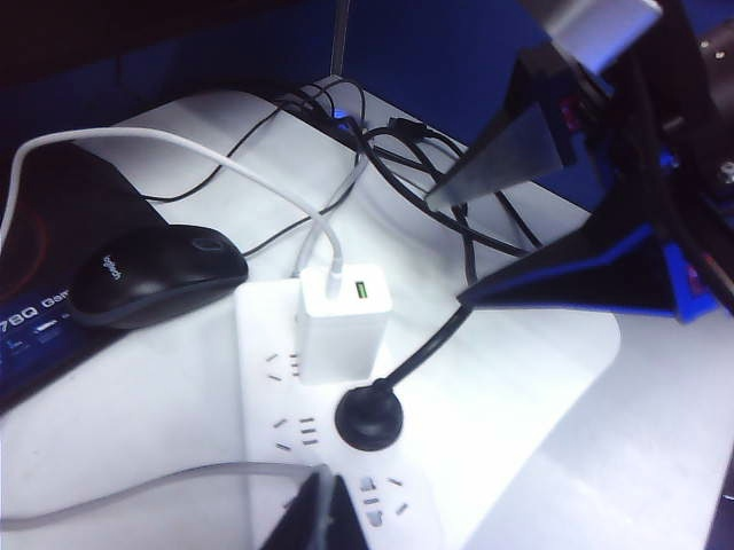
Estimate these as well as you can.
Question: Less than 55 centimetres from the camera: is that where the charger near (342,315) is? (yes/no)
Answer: yes

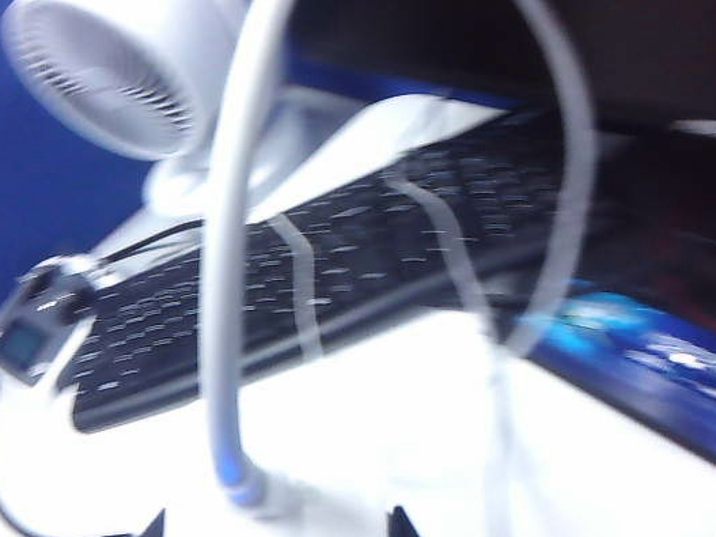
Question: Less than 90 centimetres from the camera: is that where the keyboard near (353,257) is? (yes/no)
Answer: yes

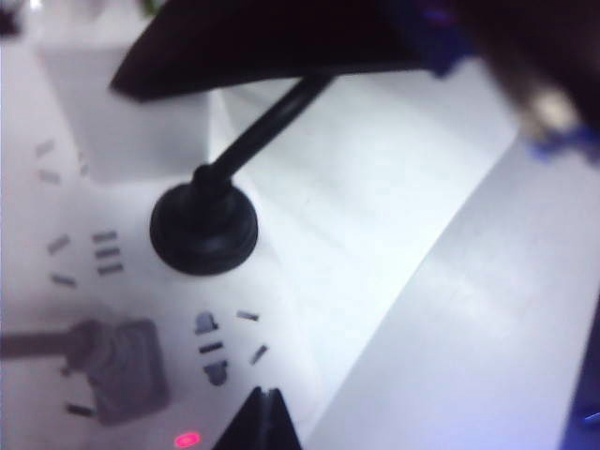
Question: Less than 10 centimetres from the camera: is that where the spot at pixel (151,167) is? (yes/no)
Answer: no

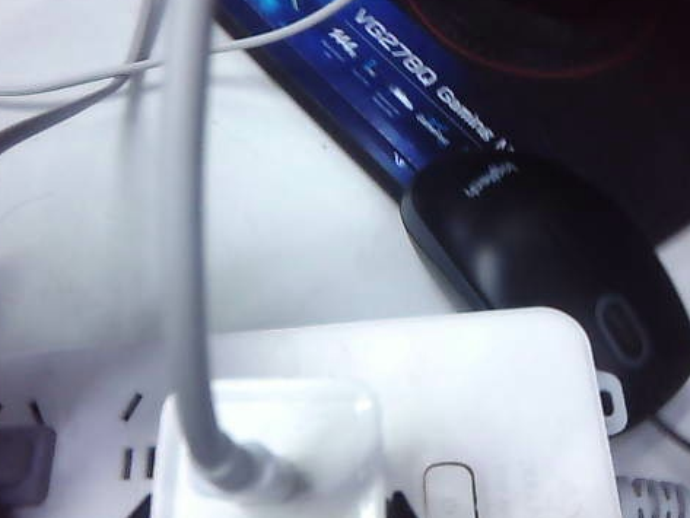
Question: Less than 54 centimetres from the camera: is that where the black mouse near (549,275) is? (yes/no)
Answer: yes

